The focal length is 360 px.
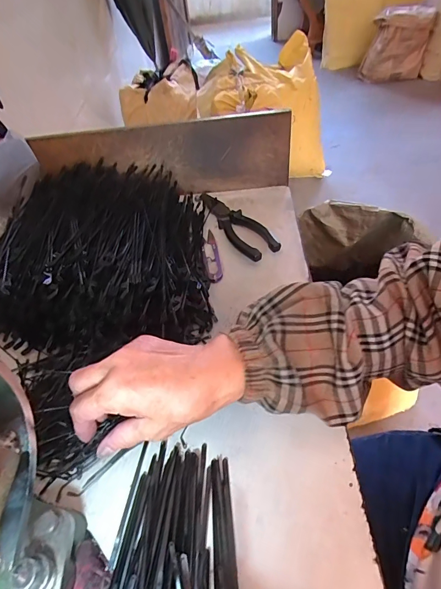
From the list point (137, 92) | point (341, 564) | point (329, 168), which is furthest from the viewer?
point (329, 168)

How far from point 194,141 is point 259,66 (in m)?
1.654

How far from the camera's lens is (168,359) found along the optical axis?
10.86 inches

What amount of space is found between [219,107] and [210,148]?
35.04 inches

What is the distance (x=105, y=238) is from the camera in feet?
1.401

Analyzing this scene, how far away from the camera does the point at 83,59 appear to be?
1.671 metres

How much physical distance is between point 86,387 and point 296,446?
18.2 centimetres

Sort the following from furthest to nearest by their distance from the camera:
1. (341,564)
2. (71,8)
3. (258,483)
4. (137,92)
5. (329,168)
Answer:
1. (329,168)
2. (71,8)
3. (137,92)
4. (258,483)
5. (341,564)

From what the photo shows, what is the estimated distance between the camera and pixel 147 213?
0.456 m

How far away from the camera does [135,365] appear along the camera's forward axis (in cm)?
26.6

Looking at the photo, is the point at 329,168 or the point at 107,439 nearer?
the point at 107,439

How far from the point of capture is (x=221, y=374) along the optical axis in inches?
10.51

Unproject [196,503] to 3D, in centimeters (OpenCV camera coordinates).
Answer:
(-1.9, 16.8, 28.5)

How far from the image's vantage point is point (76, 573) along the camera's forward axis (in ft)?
0.850

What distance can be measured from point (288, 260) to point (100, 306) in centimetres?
23.4

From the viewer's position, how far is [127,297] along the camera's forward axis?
36.9cm

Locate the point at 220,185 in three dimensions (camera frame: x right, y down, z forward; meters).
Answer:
(0.000, -0.175, 0.573)

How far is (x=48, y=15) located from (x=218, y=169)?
146.1 centimetres

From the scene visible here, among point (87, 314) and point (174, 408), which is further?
point (87, 314)

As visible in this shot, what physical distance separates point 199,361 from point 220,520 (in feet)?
0.415

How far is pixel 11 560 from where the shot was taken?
199 mm

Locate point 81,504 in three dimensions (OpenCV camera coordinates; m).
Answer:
(-0.116, 0.176, 0.298)

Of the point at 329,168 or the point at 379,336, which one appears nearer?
the point at 379,336
